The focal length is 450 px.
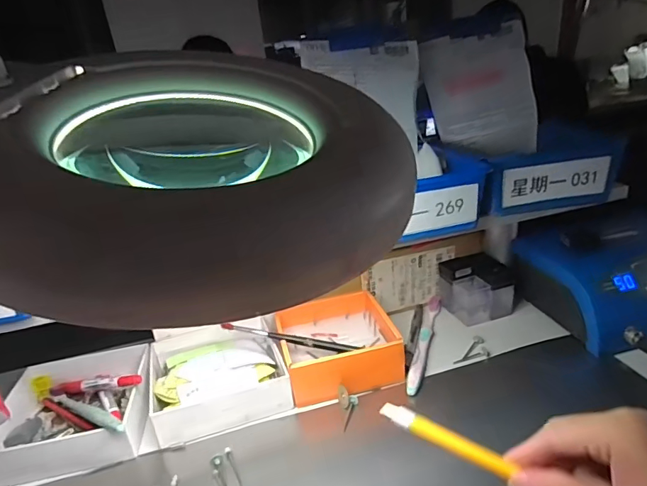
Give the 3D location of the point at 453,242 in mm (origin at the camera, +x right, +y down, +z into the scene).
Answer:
(167, 0, 578)

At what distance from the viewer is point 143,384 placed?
45.4cm

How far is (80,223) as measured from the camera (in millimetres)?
173

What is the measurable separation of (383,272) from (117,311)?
42.9cm

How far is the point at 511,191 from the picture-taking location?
0.472 m

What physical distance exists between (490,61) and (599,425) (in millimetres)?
508

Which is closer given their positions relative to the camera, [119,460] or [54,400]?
[119,460]

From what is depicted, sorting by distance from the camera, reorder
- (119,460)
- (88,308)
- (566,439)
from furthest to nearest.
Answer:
1. (119,460)
2. (566,439)
3. (88,308)

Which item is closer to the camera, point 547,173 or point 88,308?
point 88,308

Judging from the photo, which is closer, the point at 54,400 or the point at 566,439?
the point at 566,439

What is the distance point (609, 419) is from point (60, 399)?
504 mm

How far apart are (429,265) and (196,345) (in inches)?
11.95

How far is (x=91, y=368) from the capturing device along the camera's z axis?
528 millimetres

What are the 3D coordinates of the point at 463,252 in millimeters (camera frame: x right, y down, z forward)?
(182, 13, 584)

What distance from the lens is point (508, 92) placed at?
1.991ft

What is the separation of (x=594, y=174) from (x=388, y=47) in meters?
0.280

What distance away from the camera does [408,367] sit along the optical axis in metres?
0.475

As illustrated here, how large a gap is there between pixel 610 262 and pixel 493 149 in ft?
0.678

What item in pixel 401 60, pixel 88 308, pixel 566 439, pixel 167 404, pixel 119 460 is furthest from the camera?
pixel 401 60

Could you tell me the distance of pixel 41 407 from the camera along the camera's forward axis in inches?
19.34

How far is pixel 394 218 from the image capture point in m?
0.201

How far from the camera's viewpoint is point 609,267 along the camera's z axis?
1.607 feet

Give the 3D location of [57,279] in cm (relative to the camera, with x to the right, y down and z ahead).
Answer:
(-9.3, 1.3, 15.9)
